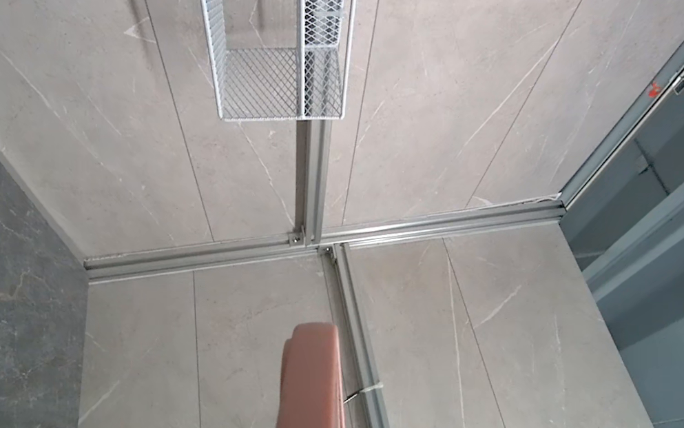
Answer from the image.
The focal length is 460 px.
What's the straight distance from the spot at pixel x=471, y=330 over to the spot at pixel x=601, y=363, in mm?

around 228 millimetres

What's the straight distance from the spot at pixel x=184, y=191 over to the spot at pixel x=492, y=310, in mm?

around 594 millimetres

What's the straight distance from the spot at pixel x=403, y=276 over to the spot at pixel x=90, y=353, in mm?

around 598 millimetres

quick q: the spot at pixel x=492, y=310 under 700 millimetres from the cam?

no

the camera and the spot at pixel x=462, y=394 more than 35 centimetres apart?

yes

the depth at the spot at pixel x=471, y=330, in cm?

around 86.5 centimetres

